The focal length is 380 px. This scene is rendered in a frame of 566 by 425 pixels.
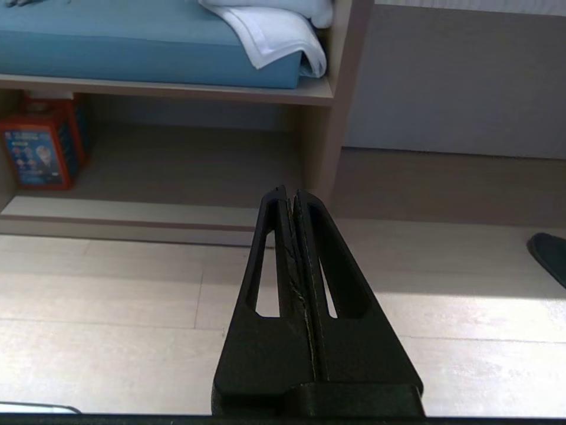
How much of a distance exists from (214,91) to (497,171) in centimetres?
110.4

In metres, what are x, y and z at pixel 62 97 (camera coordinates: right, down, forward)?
(-0.577, -0.301, 0.965)

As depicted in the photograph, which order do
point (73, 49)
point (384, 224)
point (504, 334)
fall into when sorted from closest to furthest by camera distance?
point (73, 49) < point (504, 334) < point (384, 224)

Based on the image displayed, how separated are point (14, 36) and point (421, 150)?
126.2 centimetres

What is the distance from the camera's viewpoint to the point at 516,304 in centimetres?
95.1

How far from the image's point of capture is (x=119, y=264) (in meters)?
0.916

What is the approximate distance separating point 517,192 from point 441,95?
0.409m

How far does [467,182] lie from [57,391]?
4.245 ft

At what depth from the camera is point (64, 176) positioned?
3.158 feet

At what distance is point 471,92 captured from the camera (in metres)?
1.301

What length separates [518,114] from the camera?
4.446 ft

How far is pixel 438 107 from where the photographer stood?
1.330 meters

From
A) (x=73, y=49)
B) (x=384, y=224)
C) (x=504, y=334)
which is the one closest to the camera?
(x=73, y=49)

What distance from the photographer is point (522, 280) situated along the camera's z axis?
1.012m

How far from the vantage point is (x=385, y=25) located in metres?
1.160

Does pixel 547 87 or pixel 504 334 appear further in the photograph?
pixel 547 87

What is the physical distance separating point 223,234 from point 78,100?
1.831 ft

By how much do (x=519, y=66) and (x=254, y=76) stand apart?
98.0 cm

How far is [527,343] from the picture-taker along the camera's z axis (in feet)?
2.856

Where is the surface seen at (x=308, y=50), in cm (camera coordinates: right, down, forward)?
(4.7, -30.6, 72.4)

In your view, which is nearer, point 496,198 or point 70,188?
point 70,188

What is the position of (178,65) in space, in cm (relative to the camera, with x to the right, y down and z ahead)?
(-19.9, -28.0, 71.9)

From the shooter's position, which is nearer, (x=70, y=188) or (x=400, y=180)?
(x=70, y=188)
